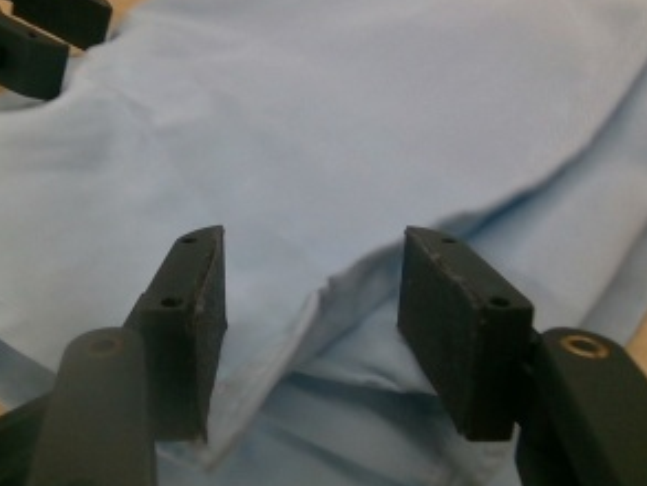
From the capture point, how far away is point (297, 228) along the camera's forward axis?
16.0 cm

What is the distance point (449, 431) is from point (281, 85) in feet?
0.49

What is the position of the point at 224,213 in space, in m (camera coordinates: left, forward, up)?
(0.035, 0.168, 0.011)

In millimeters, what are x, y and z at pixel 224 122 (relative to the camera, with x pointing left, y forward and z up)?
(40, 190, 48)

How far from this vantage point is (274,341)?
124 millimetres

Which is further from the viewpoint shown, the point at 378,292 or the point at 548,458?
the point at 378,292

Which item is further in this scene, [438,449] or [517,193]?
[517,193]

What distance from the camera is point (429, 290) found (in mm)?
90

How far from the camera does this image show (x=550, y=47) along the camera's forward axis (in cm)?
19.1

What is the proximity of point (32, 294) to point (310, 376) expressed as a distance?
0.10 metres

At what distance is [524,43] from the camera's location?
194mm

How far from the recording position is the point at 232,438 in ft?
0.34

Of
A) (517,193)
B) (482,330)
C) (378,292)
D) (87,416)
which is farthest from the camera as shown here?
(517,193)

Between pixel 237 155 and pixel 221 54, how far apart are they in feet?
0.22

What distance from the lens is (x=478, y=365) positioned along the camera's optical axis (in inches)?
2.96

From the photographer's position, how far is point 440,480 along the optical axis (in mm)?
98

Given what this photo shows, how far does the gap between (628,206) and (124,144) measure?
0.564 ft

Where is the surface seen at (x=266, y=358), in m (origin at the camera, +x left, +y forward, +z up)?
(0.014, 0.119, -0.029)

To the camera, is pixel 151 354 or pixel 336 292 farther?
pixel 336 292

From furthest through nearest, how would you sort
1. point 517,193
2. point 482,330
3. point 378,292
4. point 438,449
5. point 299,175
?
point 299,175 > point 517,193 > point 378,292 > point 438,449 > point 482,330

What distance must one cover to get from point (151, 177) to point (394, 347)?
11.5 centimetres

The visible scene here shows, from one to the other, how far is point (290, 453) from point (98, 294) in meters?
0.09

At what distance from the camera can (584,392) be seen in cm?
6.2
